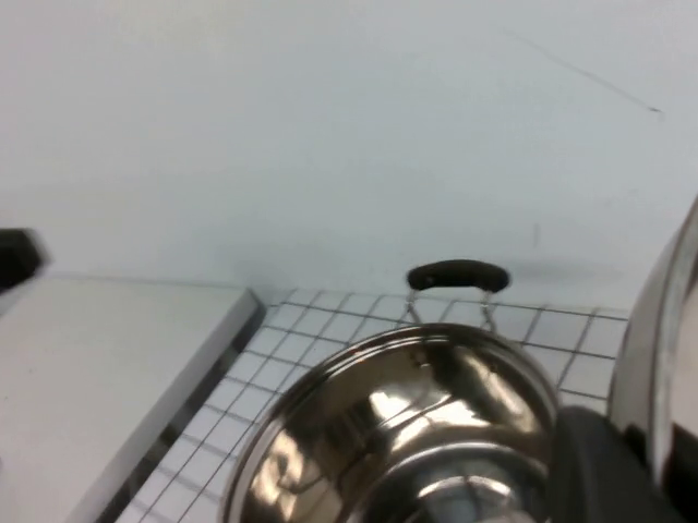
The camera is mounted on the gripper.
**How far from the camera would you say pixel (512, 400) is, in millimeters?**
It's 450 mm away.

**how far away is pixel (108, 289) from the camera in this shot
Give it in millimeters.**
Maybe 1063 mm.

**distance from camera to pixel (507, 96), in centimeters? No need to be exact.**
Maybe 46 cm.

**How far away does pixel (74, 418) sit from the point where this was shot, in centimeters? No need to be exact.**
I'd say 84 cm.

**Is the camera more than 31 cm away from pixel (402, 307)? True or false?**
True.

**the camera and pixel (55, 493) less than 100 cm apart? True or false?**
True.

